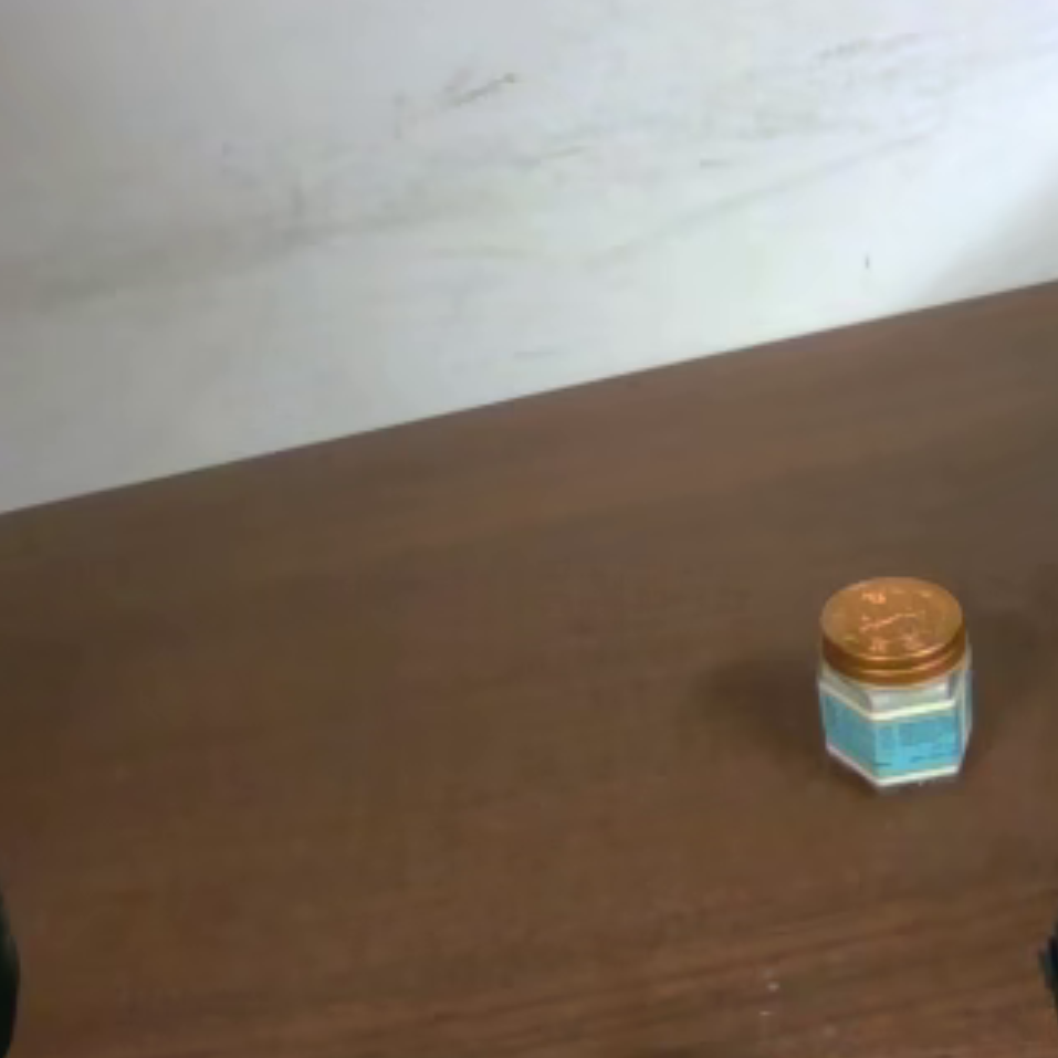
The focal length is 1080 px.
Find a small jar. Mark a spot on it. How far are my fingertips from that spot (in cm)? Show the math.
Where the fingertips would meet: pixel (533, 908), depth ~ 9.5 cm
Small jar: pixel (897, 701), depth ~ 29.9 cm
Ahead = object depth - fingertip depth = 29.9 - 9.5 = 20.4 cm
Right of the fingertips ~ 9.9 cm
Down from the fingertips ~ 1.5 cm
Total distance = sqrt(ahead**2 + right**2 + down**2) = sqrt(20.4**2 + 9.9**2 + 1.5**2) = 22.7 cm
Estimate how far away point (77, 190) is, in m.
0.572
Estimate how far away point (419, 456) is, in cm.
59.6
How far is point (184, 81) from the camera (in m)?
0.546
